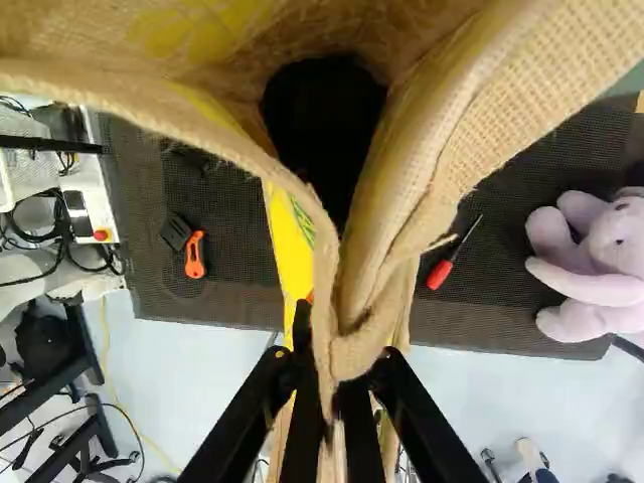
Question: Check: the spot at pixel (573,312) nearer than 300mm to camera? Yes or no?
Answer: No

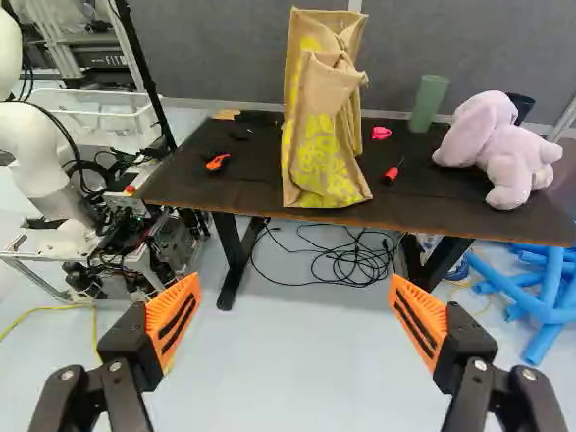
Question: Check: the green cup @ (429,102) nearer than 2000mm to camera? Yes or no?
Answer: Yes

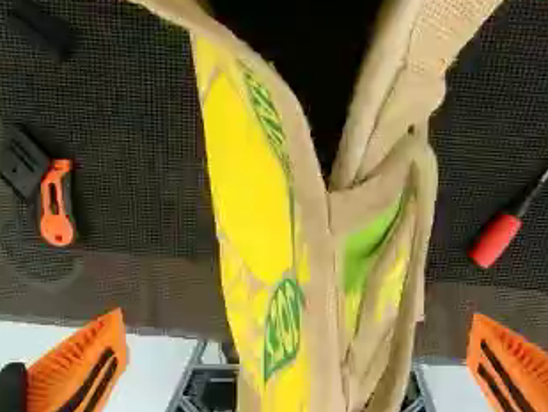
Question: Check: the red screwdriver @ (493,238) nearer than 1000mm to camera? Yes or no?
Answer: Yes

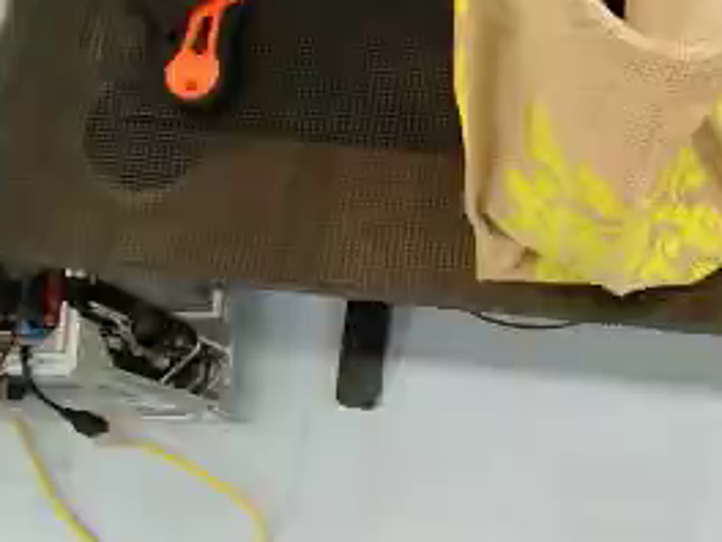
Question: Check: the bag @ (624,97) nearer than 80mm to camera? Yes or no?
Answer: No

